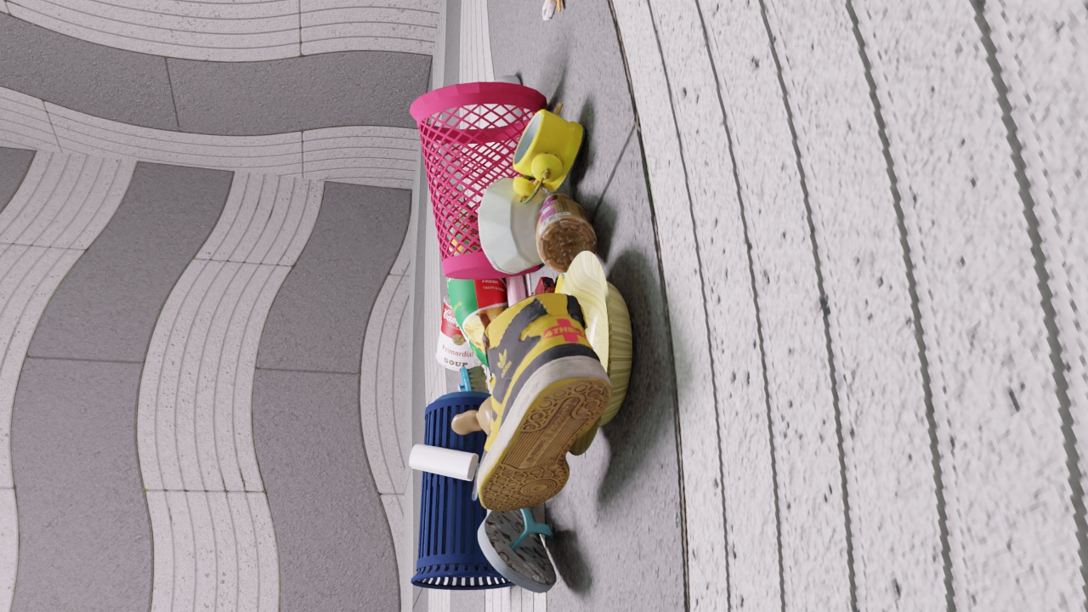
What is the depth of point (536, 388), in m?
0.648
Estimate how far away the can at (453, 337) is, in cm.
137.8
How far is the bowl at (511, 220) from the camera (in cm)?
93.2
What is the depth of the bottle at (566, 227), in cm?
83.0
